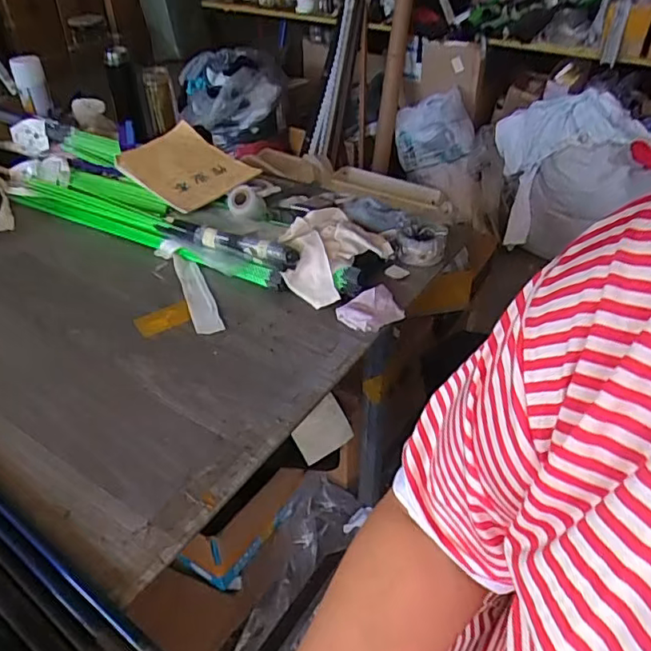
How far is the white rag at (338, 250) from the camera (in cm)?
91.4
